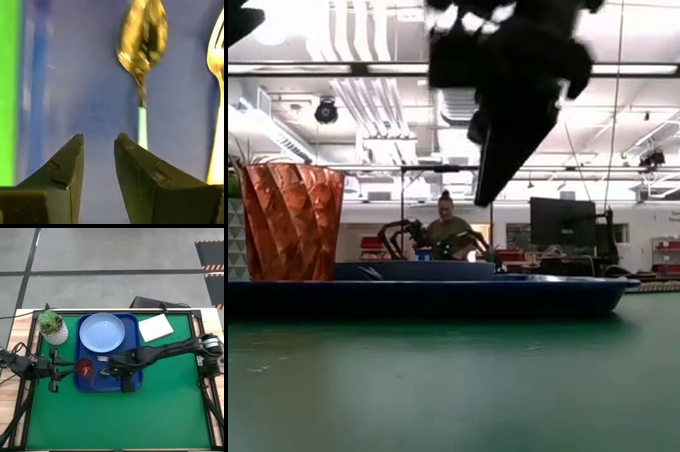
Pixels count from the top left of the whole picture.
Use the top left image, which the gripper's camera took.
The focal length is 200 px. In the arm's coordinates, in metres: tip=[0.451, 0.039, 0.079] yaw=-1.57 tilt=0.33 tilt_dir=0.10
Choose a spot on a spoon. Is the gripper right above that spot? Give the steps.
Spoon: at (141, 38)
Going straight down, the gripper lands at: (98, 130)
Offset right in the image: about 0.034 m
Offset up in the image: about 0.079 m
Image right, in the arm's axes = (cos(yaw), sin(yaw)) = (cos(-1.57), sin(-1.57)) = (0.001, -1.000)
Image up, in the arm's axes = (-sin(yaw), cos(yaw)) = (1.000, 0.001)
Move = offset right * image right + offset up * image up = 0.034 * (0.001, -1.000) + 0.079 * (1.000, 0.001) = (0.079, -0.034) m
Goal = tip + move = (0.451, 0.039) + (0.079, -0.034) = (0.530, 0.005) m
Distance to move = sqrt(0.079^2 + (-0.034)^2) = 0.086 m
Lined up (within 0.02 m)? 0.086 >= 0.02, so no
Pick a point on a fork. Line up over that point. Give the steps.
Fork: at (220, 56)
Going straight down, the gripper lands at: (98, 130)
Offset right in the image: about 0.104 m
Offset up in the image: about 0.066 m
Image right, in the arm's axes = (cos(yaw), sin(yaw)) = (cos(-1.57), sin(-1.57)) = (0.001, -1.000)
Image up, in the arm's axes = (-sin(yaw), cos(yaw)) = (1.000, 0.001)
Move = offset right * image right + offset up * image up = 0.104 * (0.001, -1.000) + 0.066 * (1.000, 0.001) = (0.066, -0.104) m
Goal = tip + move = (0.451, 0.039) + (0.066, -0.104) = (0.517, -0.065) m
Distance to move = sqrt(0.066^2 + (-0.104)^2) = 0.123 m
Lined up before the move (within 0.02 m)? 0.123 >= 0.02, so no
